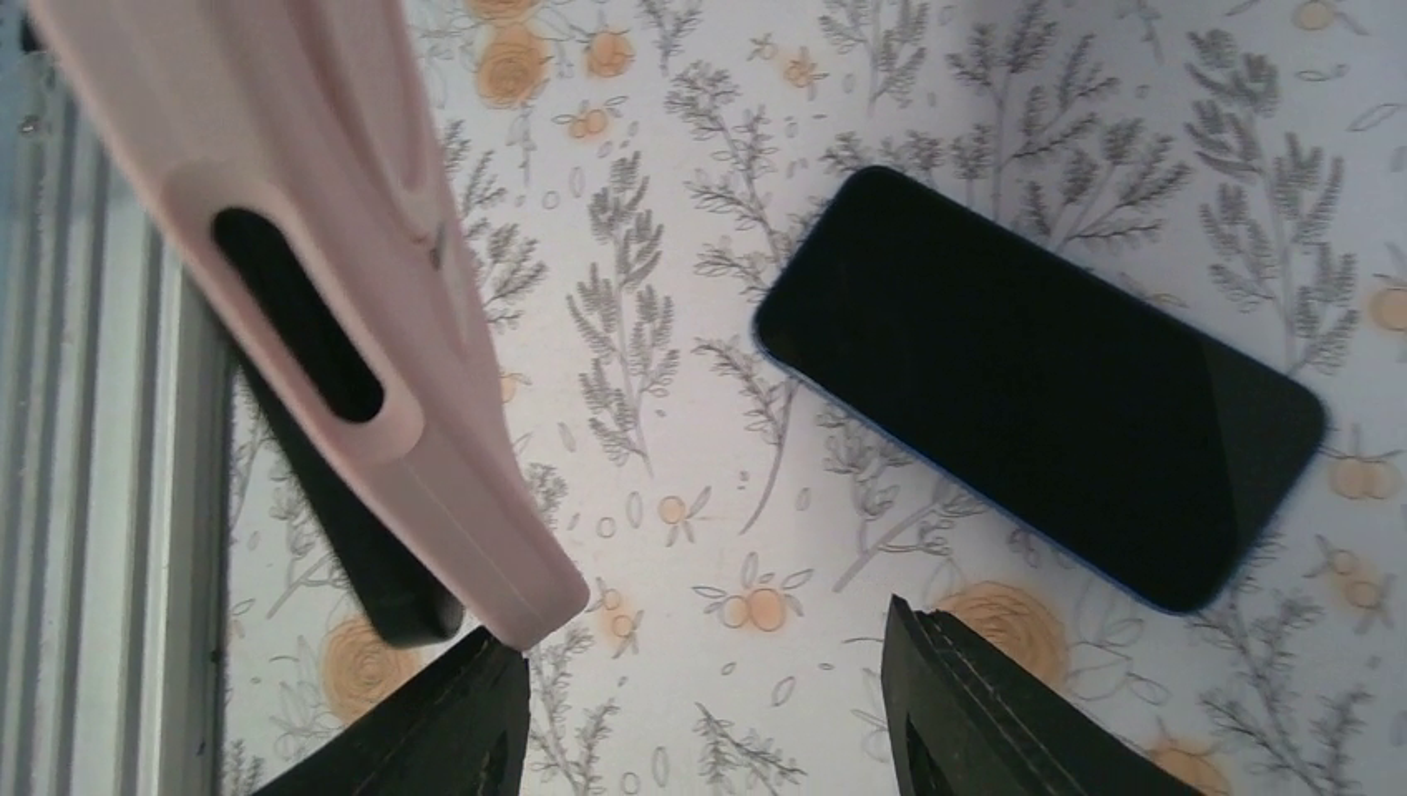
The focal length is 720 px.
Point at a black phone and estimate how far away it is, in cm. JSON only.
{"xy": [1100, 418], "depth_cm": 19.6}
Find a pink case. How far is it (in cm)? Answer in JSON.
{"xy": [218, 83], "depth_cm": 5.3}
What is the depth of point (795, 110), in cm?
23.7
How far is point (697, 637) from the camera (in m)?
0.221
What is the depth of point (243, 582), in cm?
26.1
